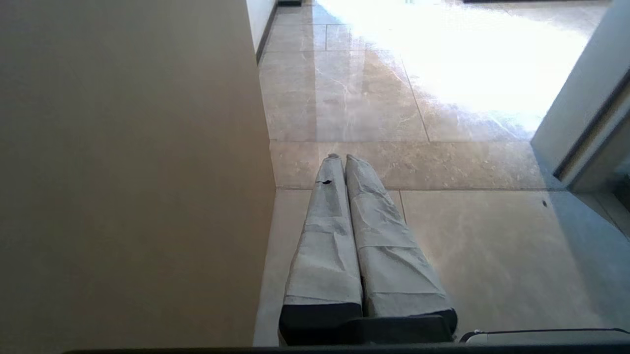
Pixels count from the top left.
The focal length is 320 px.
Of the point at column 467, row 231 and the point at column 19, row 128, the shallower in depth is the point at column 19, row 128.
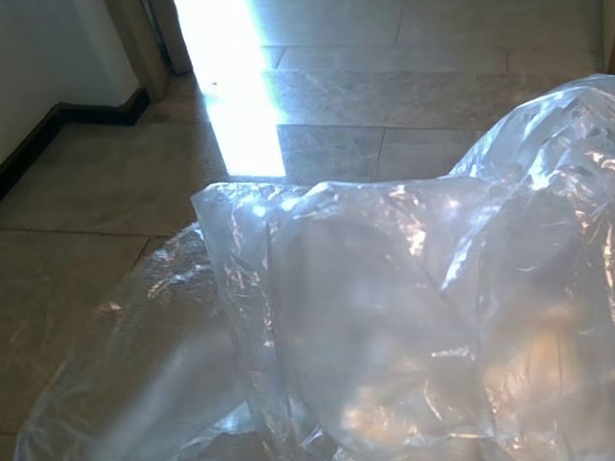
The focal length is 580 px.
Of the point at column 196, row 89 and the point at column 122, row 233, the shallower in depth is the point at column 122, row 233.
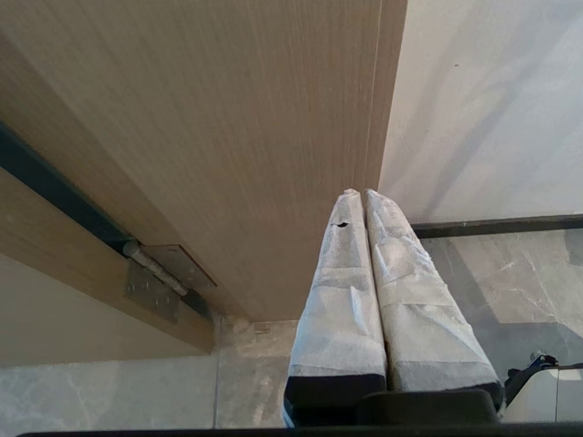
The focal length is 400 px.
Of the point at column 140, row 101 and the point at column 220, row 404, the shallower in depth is the point at column 140, row 101.
